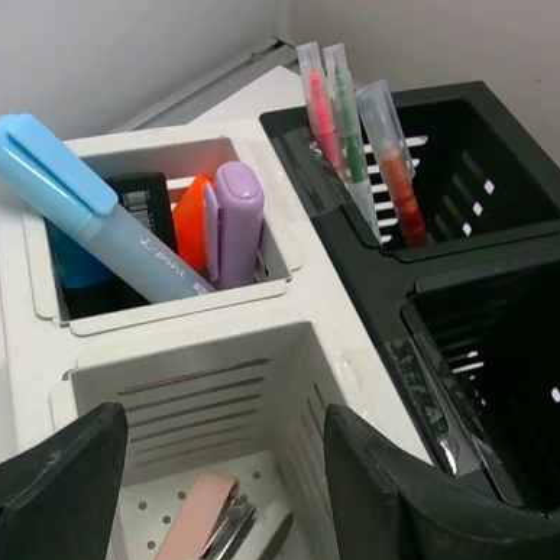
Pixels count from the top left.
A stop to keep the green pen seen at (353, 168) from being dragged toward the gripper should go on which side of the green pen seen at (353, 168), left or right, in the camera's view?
Left.

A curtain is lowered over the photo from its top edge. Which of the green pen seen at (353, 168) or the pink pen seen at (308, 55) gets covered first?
The pink pen.

